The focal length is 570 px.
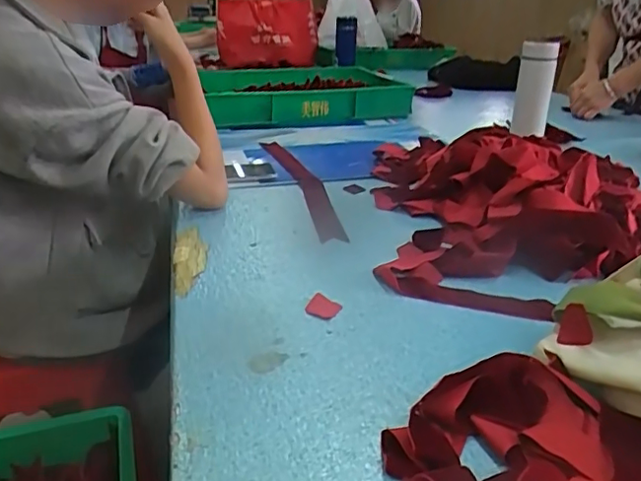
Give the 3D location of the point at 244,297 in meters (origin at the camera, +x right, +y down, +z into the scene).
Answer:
(-0.082, 0.061, 0.611)

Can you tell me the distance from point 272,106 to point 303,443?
0.990m

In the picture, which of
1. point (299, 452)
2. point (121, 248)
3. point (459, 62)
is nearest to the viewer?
point (299, 452)

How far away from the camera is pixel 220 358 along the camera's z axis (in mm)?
497

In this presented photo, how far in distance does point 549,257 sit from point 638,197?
24.6 cm

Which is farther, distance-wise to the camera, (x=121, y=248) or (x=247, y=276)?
(x=121, y=248)

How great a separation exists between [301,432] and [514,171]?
1.667ft

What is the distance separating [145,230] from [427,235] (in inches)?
15.97

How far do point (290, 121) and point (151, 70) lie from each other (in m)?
0.649

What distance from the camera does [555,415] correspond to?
41.4cm

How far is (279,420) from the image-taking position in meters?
0.427

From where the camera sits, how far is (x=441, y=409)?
41.0cm

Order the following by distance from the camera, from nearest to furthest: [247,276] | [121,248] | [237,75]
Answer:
[247,276] < [121,248] < [237,75]

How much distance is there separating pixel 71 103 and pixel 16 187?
0.497ft

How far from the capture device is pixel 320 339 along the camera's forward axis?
0.532 m

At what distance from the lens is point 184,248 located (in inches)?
27.68

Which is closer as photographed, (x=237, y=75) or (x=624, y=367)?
(x=624, y=367)

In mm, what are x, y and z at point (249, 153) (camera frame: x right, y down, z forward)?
(-138, -169, 1095)

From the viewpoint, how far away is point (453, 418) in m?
0.412

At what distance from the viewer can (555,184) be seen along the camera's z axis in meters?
0.720

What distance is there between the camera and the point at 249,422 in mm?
424

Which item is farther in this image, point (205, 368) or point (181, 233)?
point (181, 233)

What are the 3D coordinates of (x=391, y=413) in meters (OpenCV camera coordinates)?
(0.055, 0.133, 0.435)
